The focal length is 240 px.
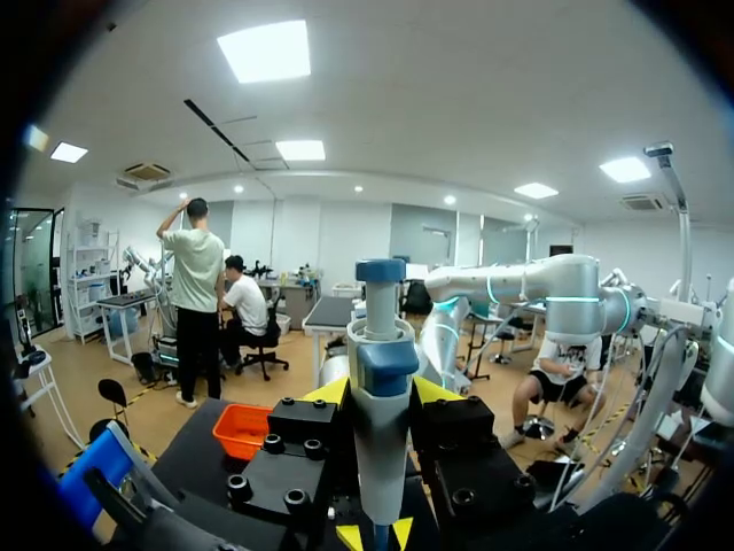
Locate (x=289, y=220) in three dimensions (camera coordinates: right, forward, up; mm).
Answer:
(-1945, 4919, 1448)

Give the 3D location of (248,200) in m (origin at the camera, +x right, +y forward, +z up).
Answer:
(-2.998, 4.757, 2.000)

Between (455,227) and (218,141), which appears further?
(455,227)

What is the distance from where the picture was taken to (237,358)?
2.36m

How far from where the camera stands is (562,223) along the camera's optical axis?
15.104ft

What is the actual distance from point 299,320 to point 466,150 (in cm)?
354.3

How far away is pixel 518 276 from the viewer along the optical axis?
452 millimetres

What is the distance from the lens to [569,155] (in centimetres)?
184.5

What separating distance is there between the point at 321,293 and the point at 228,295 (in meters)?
3.13

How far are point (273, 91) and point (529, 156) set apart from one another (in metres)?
2.84

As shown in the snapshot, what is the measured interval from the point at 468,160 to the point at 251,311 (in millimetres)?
3206

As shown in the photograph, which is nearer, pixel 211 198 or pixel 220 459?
pixel 220 459

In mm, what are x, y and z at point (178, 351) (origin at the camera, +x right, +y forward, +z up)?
(-1600, 1401, -513)

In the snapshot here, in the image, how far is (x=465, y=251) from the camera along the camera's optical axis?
5.71 m

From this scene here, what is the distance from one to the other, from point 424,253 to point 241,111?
4750 millimetres

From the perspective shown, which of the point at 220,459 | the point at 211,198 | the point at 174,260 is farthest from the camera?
the point at 211,198

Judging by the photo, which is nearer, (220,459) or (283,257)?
(220,459)

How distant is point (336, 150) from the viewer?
280.2 cm

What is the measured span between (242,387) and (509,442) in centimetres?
236.4

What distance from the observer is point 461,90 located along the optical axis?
137.2cm

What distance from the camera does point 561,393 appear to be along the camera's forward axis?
1.29m

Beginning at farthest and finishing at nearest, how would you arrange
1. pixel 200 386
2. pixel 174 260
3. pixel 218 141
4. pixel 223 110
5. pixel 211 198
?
1. pixel 211 198
2. pixel 218 141
3. pixel 200 386
4. pixel 223 110
5. pixel 174 260

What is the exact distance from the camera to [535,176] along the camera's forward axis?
277.6 cm
